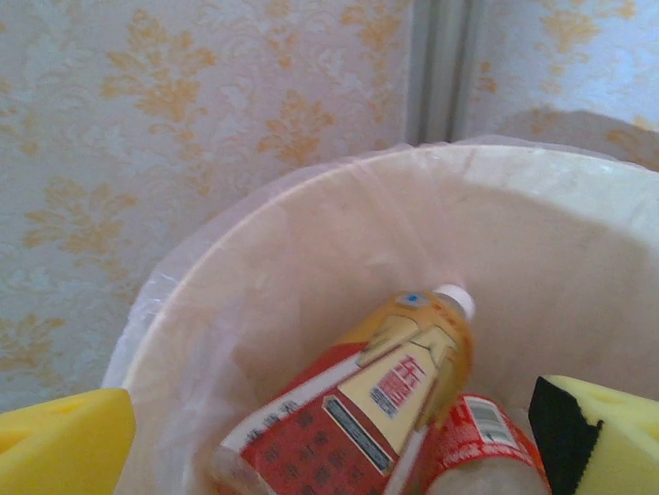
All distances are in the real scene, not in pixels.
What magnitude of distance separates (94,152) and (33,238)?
0.059 meters

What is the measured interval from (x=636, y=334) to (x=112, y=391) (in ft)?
0.784

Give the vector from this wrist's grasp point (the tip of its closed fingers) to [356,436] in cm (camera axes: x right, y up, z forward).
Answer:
(1.1, -3.9, 6.5)

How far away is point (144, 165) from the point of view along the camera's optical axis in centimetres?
22.8

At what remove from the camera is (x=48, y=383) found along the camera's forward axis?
27.6 centimetres

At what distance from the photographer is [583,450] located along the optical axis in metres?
0.074

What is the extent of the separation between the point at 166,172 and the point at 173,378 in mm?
137

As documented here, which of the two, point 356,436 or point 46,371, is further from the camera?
point 46,371

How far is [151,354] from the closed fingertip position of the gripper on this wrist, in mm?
76

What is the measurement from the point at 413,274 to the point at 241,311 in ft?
0.352

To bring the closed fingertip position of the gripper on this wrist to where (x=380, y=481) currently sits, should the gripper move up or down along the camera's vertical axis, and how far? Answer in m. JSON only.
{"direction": "down", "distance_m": 0.054}

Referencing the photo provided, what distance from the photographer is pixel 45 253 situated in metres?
0.224

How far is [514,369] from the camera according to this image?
27.3 centimetres

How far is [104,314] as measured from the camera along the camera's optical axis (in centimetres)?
27.0

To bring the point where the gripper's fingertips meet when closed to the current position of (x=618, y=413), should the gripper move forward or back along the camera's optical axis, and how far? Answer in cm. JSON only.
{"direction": "back", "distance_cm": 2.4}

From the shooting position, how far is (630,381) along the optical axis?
0.218m

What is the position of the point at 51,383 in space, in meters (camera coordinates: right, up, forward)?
(-0.189, -0.093, 0.278)

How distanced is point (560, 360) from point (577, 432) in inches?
7.92

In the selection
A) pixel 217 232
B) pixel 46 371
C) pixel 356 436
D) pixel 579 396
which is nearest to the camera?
pixel 579 396

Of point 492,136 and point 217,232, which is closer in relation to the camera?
point 217,232

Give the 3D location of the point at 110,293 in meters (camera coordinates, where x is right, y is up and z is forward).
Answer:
(-0.140, -0.029, 0.263)

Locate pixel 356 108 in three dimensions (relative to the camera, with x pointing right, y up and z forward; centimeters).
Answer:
(2.3, 10.0, 28.9)

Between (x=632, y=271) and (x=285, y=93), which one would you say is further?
(x=285, y=93)

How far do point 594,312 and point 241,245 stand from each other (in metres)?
0.191

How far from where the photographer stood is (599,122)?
23.5 cm

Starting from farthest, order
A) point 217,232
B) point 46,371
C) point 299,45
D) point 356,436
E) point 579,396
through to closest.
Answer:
point 46,371
point 299,45
point 217,232
point 356,436
point 579,396

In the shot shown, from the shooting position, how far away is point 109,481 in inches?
3.41
